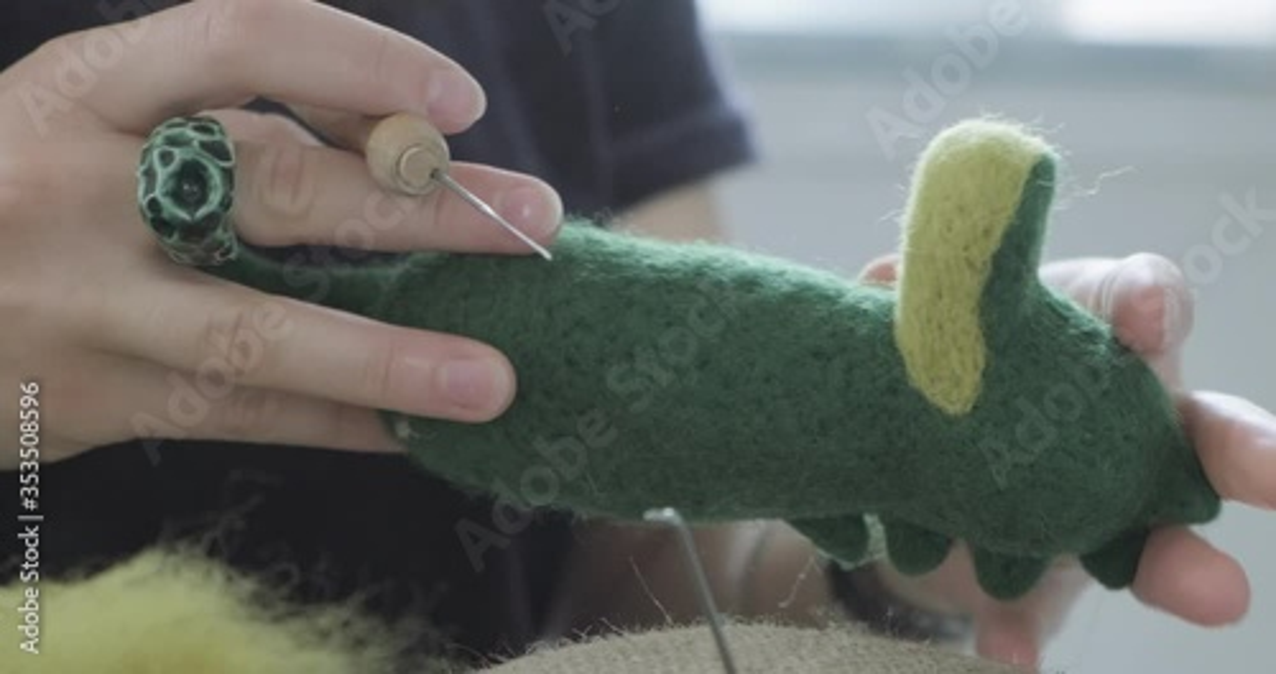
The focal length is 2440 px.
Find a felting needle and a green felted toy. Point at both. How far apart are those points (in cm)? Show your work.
Felting needle: pixel (424, 167), depth ≈ 45.5 cm
Green felted toy: pixel (812, 381), depth ≈ 43.2 cm
Offset across the image ≈ 8.1 cm
Depth offset = 45.5 − 43.2 = 2.3 cm
Straight-line distance = √(offset across the image² + depth offset²) = √(8.1² + 2.3²) = 8.4 cm
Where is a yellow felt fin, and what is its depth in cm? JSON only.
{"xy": [958, 254], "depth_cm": 43.2}
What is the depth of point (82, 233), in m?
0.474
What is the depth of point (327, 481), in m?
0.583
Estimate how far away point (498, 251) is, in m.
0.455
